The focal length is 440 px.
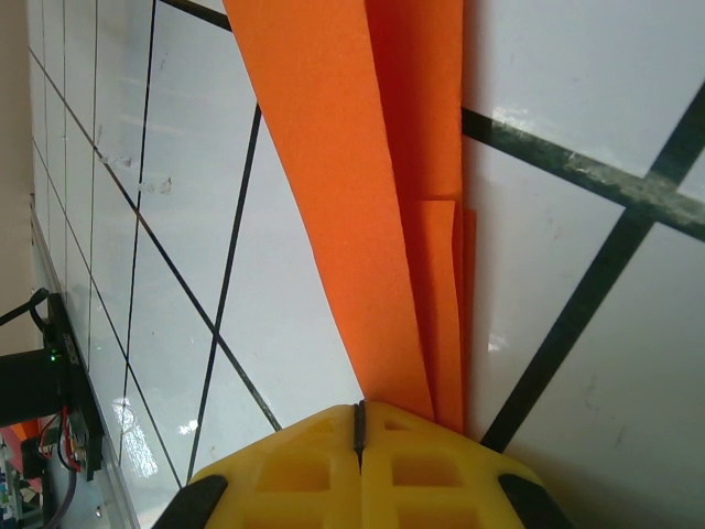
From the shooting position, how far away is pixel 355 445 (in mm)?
72

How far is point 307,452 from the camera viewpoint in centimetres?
7.0

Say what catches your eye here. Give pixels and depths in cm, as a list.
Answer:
- layered paper [358,198]: 9.0 cm

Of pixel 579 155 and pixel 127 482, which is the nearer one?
pixel 579 155

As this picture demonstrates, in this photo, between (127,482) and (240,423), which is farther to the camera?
(127,482)

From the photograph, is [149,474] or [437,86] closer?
[437,86]

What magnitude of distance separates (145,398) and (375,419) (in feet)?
0.679

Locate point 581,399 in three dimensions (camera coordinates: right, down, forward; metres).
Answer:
(0.034, 0.019, 0.064)

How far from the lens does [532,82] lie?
2.55 inches

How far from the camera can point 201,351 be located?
174 millimetres

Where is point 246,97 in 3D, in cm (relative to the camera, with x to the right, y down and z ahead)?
(-3.1, -5.1, 12.9)

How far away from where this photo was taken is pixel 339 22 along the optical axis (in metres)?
0.086

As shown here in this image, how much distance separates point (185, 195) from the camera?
172mm

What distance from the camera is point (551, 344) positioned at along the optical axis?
0.219 ft

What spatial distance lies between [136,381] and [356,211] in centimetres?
22.5

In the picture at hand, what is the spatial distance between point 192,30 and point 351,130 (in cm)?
10.2

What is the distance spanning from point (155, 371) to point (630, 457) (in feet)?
0.716

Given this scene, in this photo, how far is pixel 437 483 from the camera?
0.071 m
